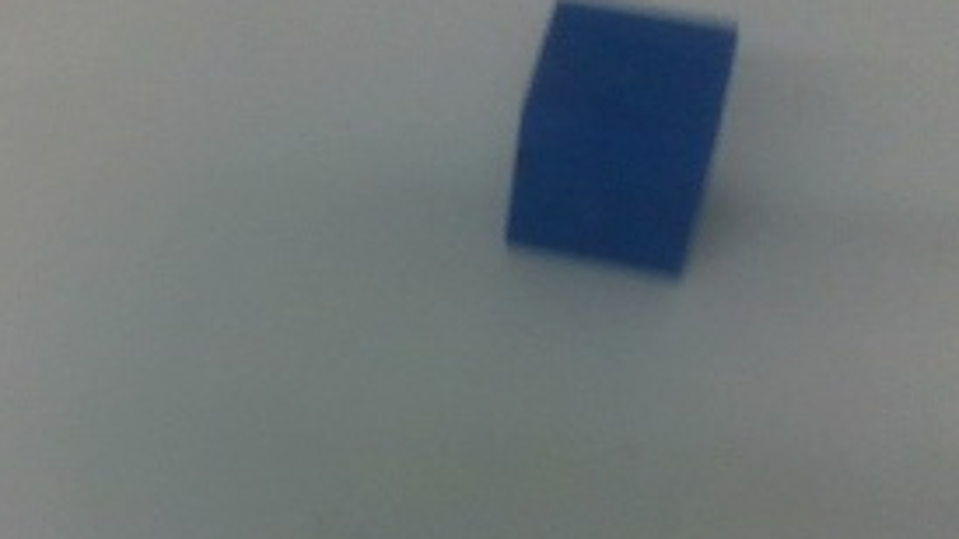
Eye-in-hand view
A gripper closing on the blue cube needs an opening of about 45 mm.
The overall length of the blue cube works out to 65 mm.
